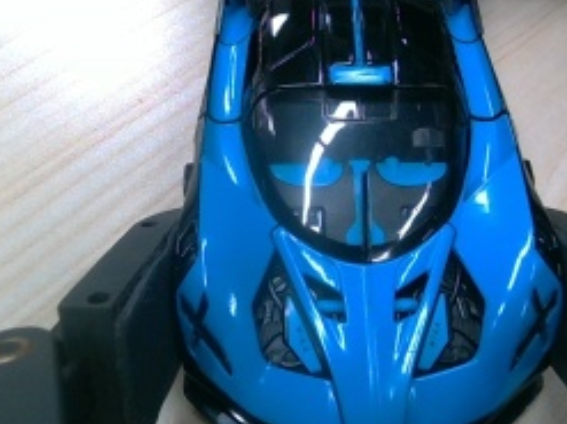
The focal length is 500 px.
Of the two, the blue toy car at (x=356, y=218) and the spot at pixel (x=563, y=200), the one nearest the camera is the blue toy car at (x=356, y=218).
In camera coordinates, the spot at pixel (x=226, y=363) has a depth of 73mm.
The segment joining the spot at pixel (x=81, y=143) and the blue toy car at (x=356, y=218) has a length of 83mm.
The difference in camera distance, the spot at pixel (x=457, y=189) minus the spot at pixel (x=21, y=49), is -68mm.
